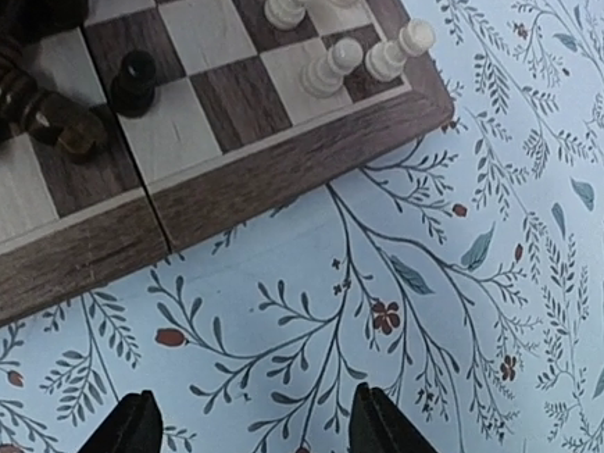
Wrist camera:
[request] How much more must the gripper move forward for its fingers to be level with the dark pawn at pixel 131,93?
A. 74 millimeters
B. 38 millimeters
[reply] A.
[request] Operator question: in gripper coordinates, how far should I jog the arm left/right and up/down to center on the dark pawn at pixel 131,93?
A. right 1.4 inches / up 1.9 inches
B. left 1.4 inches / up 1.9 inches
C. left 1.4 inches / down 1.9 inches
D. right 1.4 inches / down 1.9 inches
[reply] B.
